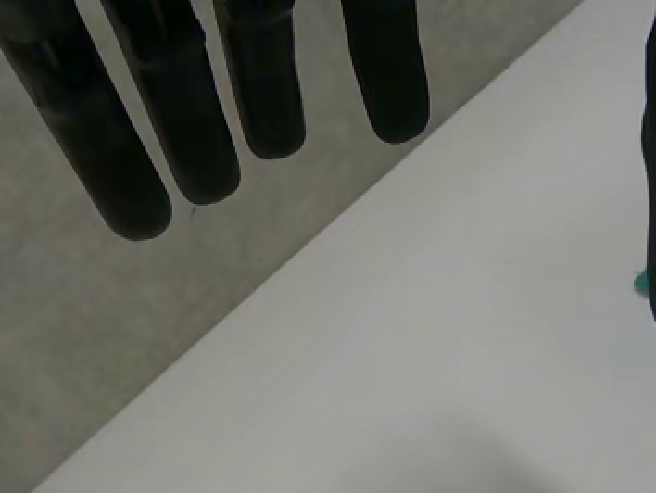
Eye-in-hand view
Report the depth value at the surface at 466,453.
About 0.330 m.
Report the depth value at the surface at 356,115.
About 0.748 m.
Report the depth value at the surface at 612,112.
About 0.520 m.
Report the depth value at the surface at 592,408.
About 0.301 m.
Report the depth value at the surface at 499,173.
About 0.567 m.
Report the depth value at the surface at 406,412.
About 0.389 m.
